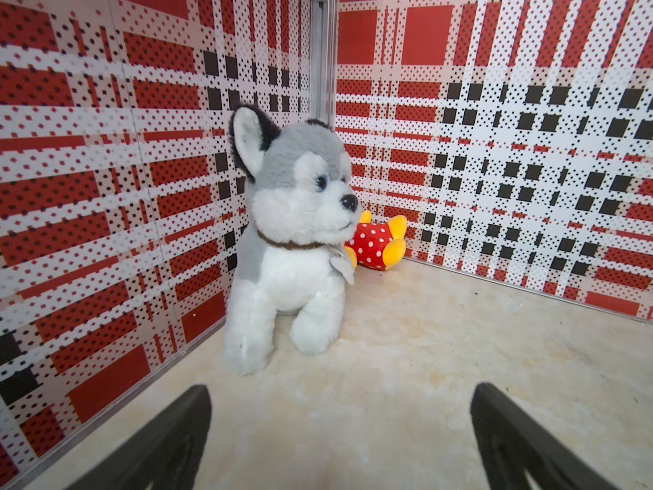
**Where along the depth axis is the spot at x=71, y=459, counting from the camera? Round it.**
0.22 meters.

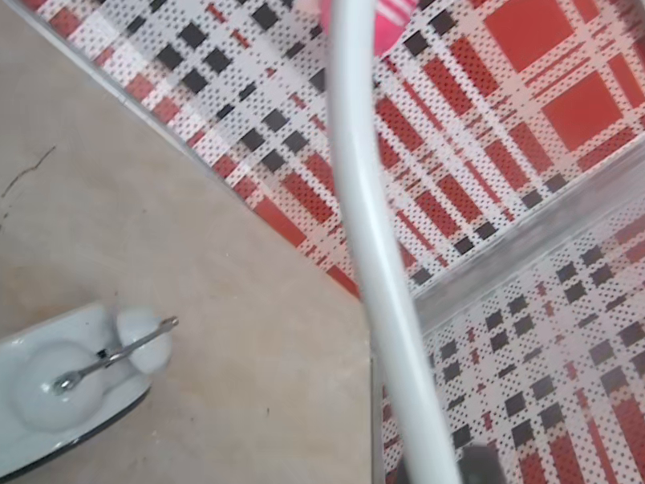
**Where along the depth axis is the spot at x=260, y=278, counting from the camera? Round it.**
0.56 meters.

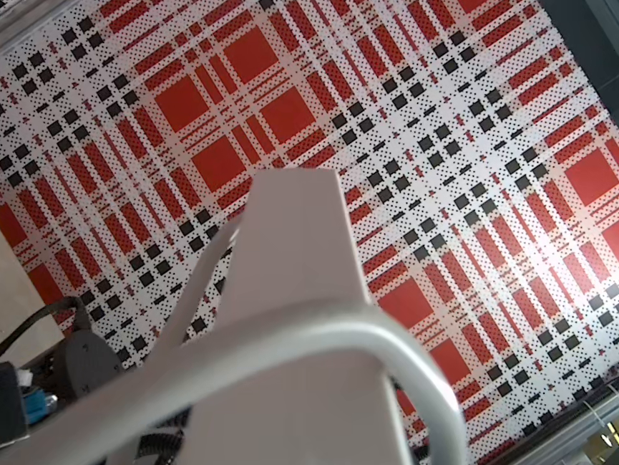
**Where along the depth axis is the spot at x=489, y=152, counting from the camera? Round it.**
0.82 meters.

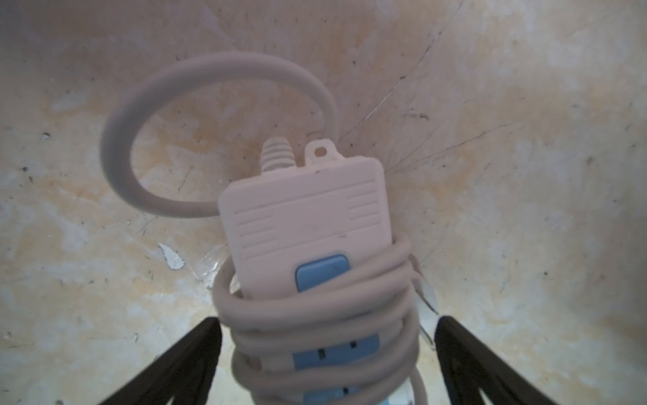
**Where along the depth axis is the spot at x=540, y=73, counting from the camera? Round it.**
0.15 meters.

